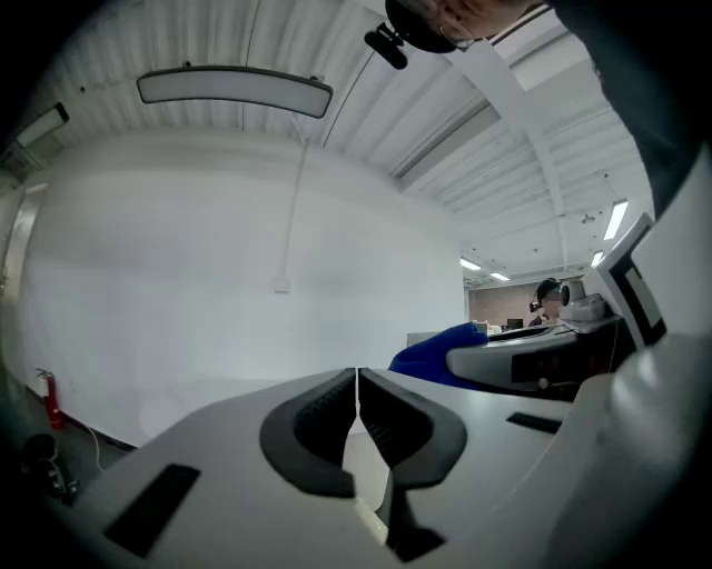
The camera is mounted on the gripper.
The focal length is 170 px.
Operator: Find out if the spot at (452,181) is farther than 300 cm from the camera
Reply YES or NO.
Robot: NO.
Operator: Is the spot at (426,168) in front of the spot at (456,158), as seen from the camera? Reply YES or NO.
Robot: NO.
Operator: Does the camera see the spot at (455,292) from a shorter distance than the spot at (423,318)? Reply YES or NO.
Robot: NO.
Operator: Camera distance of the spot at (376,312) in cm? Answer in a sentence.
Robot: It's 117.6 cm away.
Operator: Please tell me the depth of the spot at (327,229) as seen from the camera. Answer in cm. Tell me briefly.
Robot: 109.6 cm or so.
